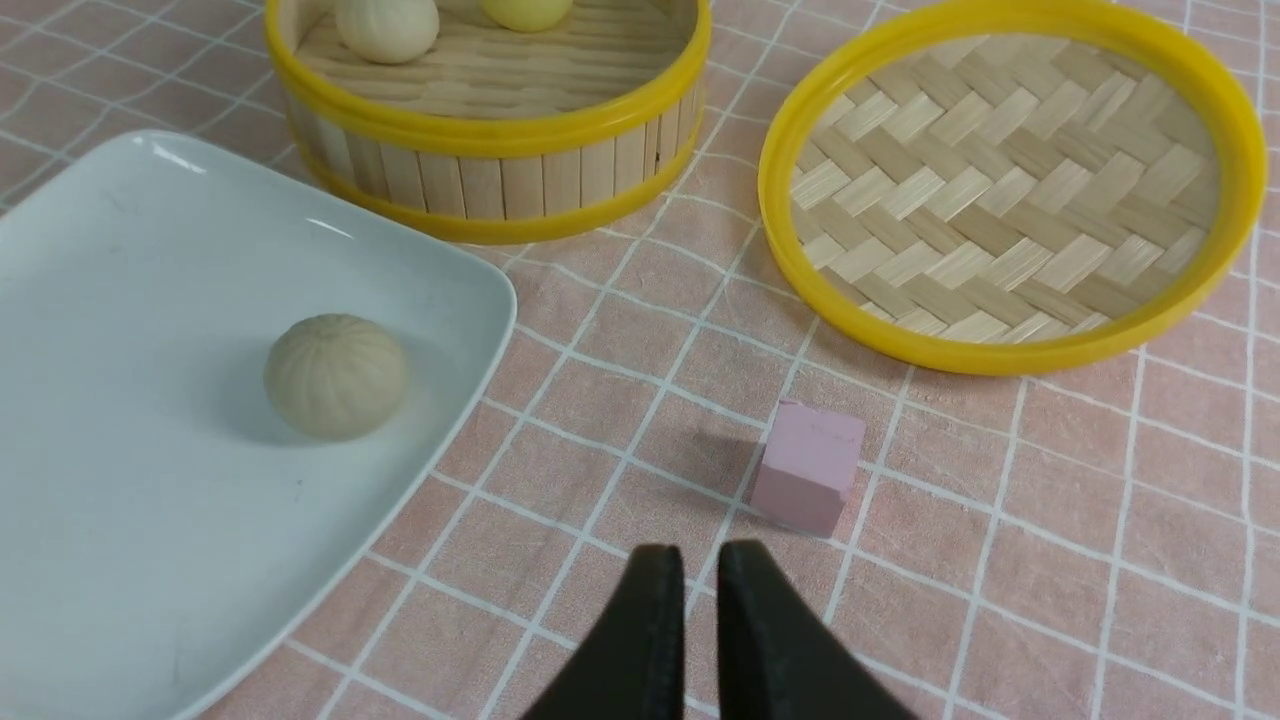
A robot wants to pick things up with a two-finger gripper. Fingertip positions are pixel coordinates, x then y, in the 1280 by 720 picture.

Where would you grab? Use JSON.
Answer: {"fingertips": [[734, 458], [872, 501]]}

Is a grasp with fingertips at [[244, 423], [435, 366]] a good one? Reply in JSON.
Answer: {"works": true}

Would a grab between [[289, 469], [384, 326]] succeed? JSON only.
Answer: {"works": true}

